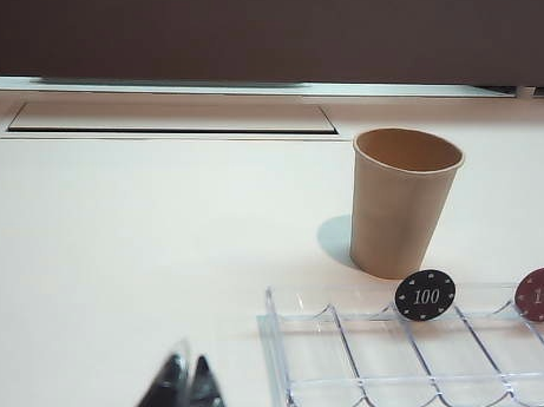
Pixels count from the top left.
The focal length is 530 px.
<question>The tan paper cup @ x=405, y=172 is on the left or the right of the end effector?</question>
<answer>right</answer>
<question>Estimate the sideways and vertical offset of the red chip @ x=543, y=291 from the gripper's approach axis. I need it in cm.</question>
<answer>right by 20.3 cm, then down by 16.0 cm</answer>
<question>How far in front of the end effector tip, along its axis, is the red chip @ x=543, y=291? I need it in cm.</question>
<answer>19.9 cm</answer>
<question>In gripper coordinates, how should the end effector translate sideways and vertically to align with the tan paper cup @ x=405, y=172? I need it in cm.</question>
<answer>right by 11.2 cm, then down by 9.0 cm</answer>
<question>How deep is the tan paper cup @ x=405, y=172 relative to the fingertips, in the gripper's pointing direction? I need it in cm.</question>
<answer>22.9 cm</answer>
